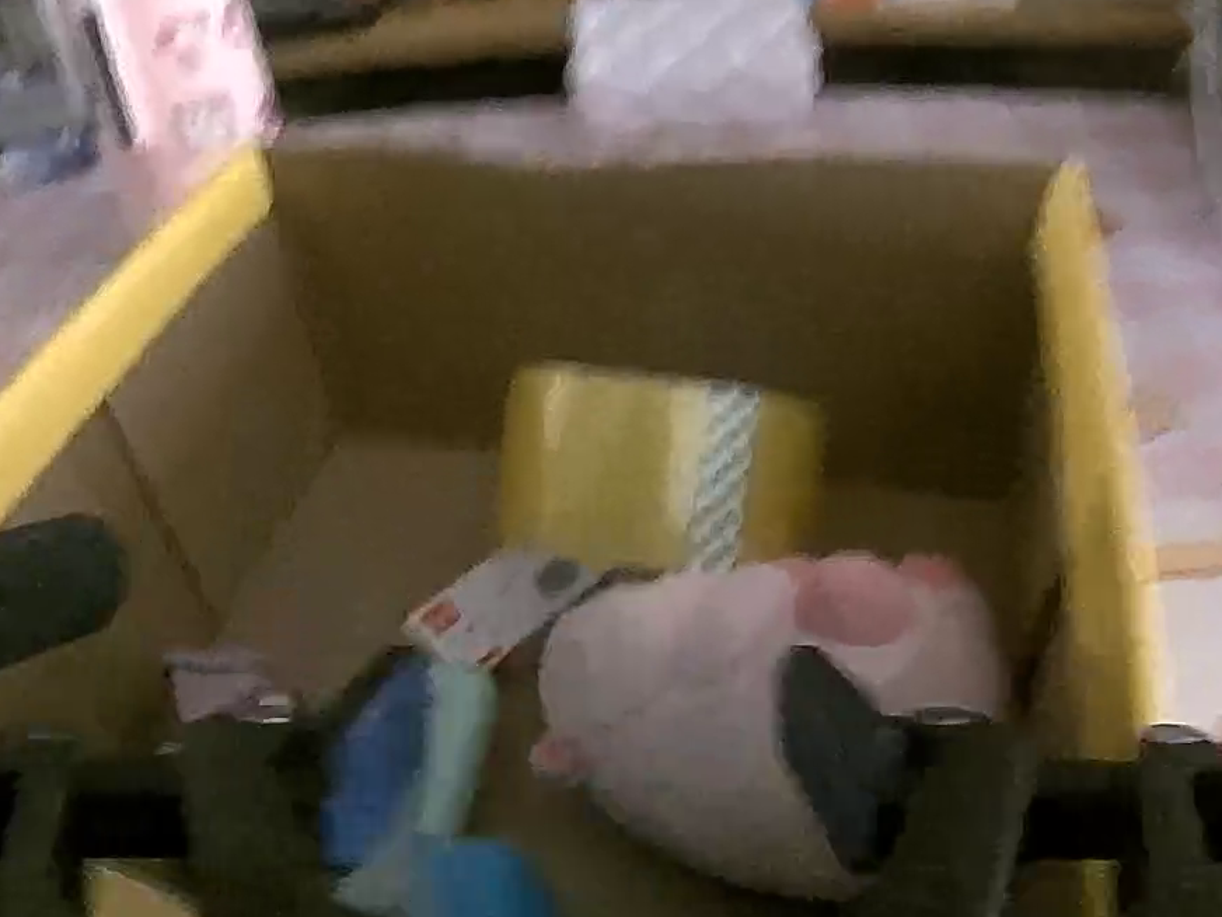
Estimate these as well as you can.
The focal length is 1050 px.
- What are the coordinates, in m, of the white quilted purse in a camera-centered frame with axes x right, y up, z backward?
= (0.054, 0.192, -0.512)
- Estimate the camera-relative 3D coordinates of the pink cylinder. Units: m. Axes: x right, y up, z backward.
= (-0.171, 0.162, -0.400)
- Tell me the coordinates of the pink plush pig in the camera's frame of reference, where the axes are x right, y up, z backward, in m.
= (0.030, -0.050, -0.195)
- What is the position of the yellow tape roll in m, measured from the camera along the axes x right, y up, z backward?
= (0.015, -0.010, -0.239)
